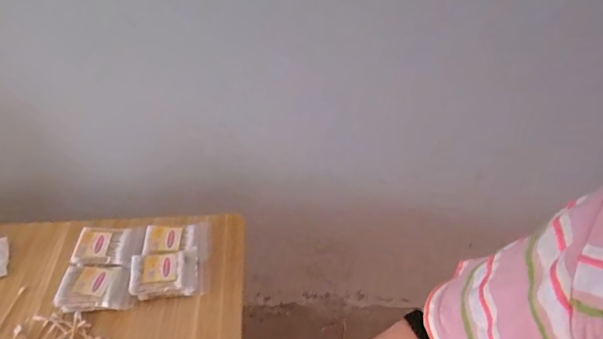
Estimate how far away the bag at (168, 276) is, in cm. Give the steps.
Endpoints: (130, 273), (199, 273)
Real size ≈ 9.3 cm
Size in pixels = 199 - 130 = 69 px
Focal length ≈ 430 px
Distance from the camera = focal length · real size / size in pixels = 430 · 9.3 / 69 = 58.0 cm
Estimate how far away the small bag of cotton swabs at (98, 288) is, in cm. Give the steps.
Endpoints: (53, 303), (134, 299)
Real size ≈ 10.4 cm
Size in pixels = √((134 - 53)² + (303 - 299)²) = 81 px
Distance from the camera = focal length · real size / size in pixels = 430 · 10.4 / 81 = 55.2 cm
